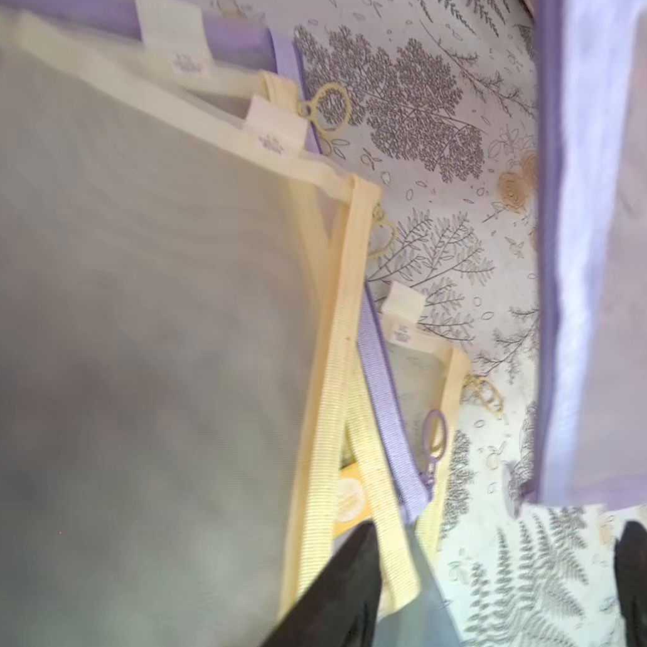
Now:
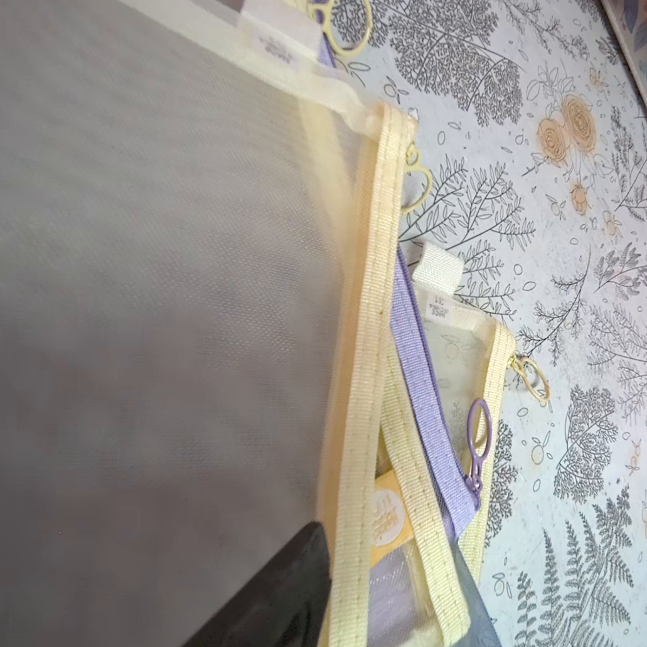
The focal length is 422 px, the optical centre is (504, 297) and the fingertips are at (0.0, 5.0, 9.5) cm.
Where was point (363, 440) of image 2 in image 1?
[330, 437]
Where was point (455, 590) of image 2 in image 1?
[406, 562]
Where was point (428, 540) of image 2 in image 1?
[383, 519]
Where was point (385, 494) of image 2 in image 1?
[349, 481]
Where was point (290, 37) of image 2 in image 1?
[282, 133]
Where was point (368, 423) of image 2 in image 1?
[335, 426]
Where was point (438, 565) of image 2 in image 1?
[392, 540]
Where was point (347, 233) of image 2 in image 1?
[323, 278]
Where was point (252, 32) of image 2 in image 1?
[253, 133]
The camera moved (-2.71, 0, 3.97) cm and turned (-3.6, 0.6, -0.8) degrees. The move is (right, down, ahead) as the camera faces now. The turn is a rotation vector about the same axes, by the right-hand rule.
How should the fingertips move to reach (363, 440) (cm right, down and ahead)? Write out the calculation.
Same point in image 1: (330, 437)
Lens distortion: small
With the camera's turn undone = (330, 437) rotated by (3.6, -0.6, 0.8) degrees = (326, 406)
Disparity in x = 326 − 363 = -37 px
Pixels from centre = 326 − 504 = -178 px
Depth = (focal length × move right − pixels from centre × move ahead) / disparity = (422 × (-2.71) − (-178) × 3.97) / (-37) = (-1143.62 − (-706.66)) / (-37) = -436.96 / (-37) = 11.8 cm
Right of the camera ≈ -3.9 cm
Down from the camera ≈ 3.7 cm
From the fingertips = (right, down, depth) − fingertips = (-3.9, 3.7, 11.8) − (0.0, 5.0, 9.5) = (-3.9, -1.3, 2.3) cm
Would closing now pinch that exact spot? no
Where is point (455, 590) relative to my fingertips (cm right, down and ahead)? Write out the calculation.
Same point in image 1: (406, 562)
Lens distortion: small
With the camera's turn undone = (406, 562) rotated by (3.6, -0.6, 0.8) degrees = (402, 526)
Disparity in y = 526 − 590 = -64 px
Pixels from centre = 526 − 297 = 229 px
Depth = (focal length × move down − pixels from centre × move ahead) / disparity = (422 × 0 − 229 × 3.97) / (-64) = (0 − 909.13) / (-64) = -909.13 / (-64) = 14.2 cm
Right of the camera ≈ -1.7 cm
Down from the camera ≈ 9.2 cm
From the fingertips = (right, down, depth) − fingertips = (-1.7, 9.2, 14.2) − (0.0, 5.0, 9.5) = (-1.7, 4.2, 4.7) cm
Would closing now pinch that exact spot? no
